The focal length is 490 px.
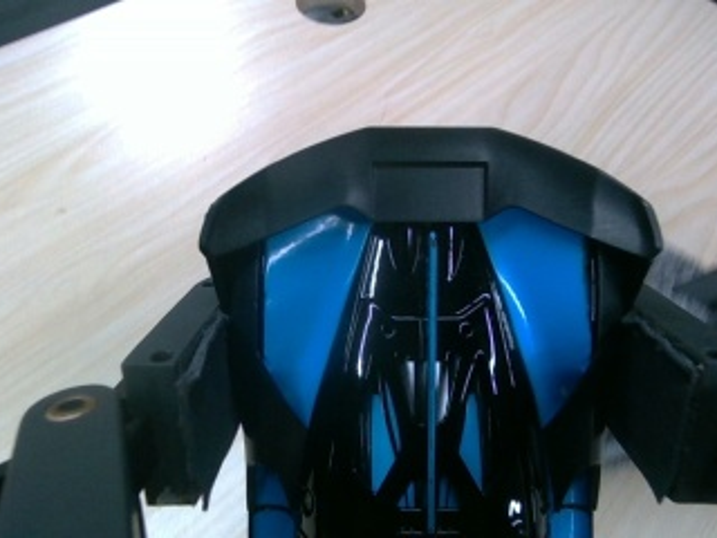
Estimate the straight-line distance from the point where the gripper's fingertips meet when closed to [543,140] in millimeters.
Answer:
227

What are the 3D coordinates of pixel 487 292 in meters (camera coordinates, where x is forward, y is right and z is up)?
(0.072, 0.019, -0.003)

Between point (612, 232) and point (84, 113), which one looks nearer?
point (612, 232)

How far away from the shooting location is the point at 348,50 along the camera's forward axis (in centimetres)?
32.1

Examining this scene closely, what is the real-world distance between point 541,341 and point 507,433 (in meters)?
0.015

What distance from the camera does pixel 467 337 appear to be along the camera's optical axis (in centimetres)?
7.3

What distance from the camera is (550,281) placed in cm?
7.2

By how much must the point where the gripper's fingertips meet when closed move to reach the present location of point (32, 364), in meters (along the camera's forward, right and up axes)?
(0.095, -0.151, -0.033)

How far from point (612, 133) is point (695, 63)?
4.45 inches

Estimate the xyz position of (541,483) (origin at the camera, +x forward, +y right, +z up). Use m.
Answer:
(0.072, 0.027, -0.032)

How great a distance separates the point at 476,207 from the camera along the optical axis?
0.230 feet

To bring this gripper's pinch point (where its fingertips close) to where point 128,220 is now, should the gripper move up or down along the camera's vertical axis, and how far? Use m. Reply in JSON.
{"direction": "up", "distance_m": 0.032}

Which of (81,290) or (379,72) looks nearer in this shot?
(81,290)

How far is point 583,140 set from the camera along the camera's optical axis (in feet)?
0.984

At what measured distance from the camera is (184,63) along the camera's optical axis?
30.3 cm

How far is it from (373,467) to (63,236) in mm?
226

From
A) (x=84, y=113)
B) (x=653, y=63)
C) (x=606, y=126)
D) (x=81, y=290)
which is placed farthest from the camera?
(x=653, y=63)

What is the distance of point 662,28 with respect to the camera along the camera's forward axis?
0.364 meters

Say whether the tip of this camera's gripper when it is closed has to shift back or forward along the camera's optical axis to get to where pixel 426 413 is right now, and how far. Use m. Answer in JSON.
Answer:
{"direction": "back", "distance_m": 0.041}

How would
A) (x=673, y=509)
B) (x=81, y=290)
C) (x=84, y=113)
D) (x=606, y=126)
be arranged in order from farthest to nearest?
(x=606, y=126), (x=84, y=113), (x=81, y=290), (x=673, y=509)

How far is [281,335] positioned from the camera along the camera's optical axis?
0.243 ft

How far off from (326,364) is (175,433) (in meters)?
0.022

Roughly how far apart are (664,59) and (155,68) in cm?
35.1

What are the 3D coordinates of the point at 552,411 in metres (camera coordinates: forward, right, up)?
(0.072, 0.029, -0.021)

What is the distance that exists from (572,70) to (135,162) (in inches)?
11.31

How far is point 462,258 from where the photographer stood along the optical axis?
0.236 ft

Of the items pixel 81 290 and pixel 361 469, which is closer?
pixel 361 469
